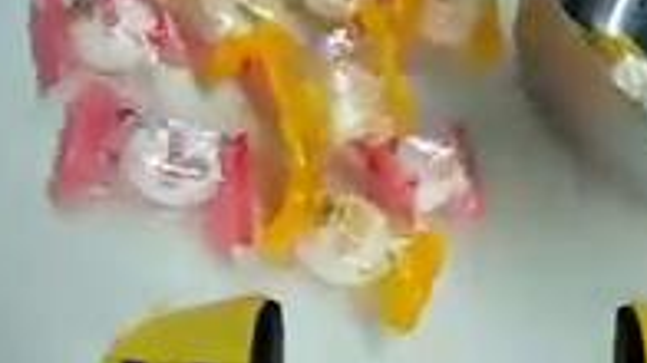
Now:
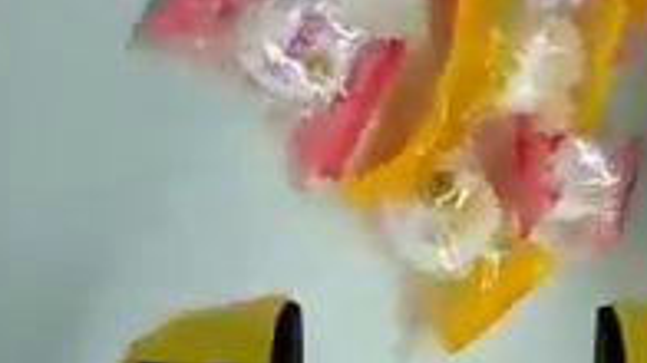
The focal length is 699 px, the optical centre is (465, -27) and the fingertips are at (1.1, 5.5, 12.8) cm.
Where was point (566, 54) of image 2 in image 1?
[365, 81]
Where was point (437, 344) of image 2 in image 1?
[390, 331]
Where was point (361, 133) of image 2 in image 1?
[250, 205]
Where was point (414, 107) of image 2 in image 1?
[277, 170]
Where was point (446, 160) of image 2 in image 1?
[321, 194]
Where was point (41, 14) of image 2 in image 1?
out of view
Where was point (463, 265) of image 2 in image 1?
[378, 261]
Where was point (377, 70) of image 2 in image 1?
[237, 159]
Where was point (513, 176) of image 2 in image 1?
[376, 183]
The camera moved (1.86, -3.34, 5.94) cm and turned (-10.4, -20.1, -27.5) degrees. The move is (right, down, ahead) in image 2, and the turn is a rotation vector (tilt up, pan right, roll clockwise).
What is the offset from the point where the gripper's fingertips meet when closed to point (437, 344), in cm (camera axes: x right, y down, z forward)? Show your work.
In image 1: (390, 331)
Lens distortion: significant, but it mostly cancels in the depth
With the camera's turn undone = (390, 331) rotated by (10.4, 20.1, 27.5) degrees = (508, 171)
Parallax in y = 171 - 344 = -173 px
Pixels from centre = 171 - (-27) = 198 px
Depth = (focal length × move down - pixels from centre × move ahead) / parallax = (699 × (-3.34) - 198 × 5.94) / (-173) = (-2334.66 - 1176.12) / (-173) = -3510.78 / (-173) = 20.3 cm
Right of the camera ≈ -0.9 cm
Down from the camera ≈ 12.0 cm
From the fingertips = (right, down, depth) - fingertips = (-0.9, 12.0, 20.3) - (1.1, 5.5, 12.8) = (-2.0, 6.5, 7.5) cm
Between the fingers? no
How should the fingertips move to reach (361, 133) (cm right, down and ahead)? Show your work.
In image 1: (250, 205)
Lens distortion: significant, but it mostly cancels in the depth
With the camera's turn undone = (250, 205) rotated by (10.4, 20.1, 27.5) degrees = (450, 7)
Parallax in y = 7 - 133 = -126 px
Pixels from centre = 7 - (-27) = 34 px
Depth = (focal length × move down - pixels from centre × move ahead) / parallax = (699 × (-3.34) - 34 × 5.94) / (-126) = (-2334.66 - 201.96) / (-126) = -2536.62 / (-126) = 20.1 cm
Right of the camera = (x - centre x) × depth / focal length = (361 - 465) × 20.1 / 699 = -3.0 cm
Down from the camera = (y - centre y) × depth / focal length = (133 - (-27)) × 20.1 / 699 = 4.6 cm
From the fingertips = (right, down, depth) - fingertips = (-3.0, 4.6, 20.1) - (1.1, 5.5, 12.8) = (-4.1, -0.9, 7.3) cm
Between the fingers? no
